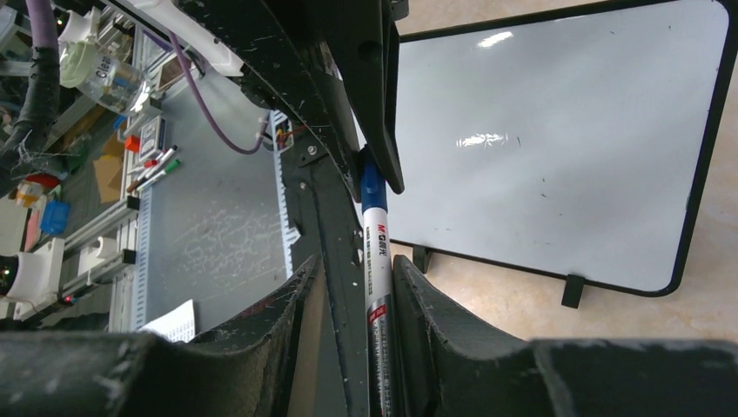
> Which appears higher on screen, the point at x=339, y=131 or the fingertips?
the point at x=339, y=131
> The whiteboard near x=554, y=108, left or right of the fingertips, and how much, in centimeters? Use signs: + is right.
12.9
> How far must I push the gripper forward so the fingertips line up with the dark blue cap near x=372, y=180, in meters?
0.035
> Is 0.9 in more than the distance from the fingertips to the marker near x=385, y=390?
no
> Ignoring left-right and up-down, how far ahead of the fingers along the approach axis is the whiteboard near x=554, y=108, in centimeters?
13.4
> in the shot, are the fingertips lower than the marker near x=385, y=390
no
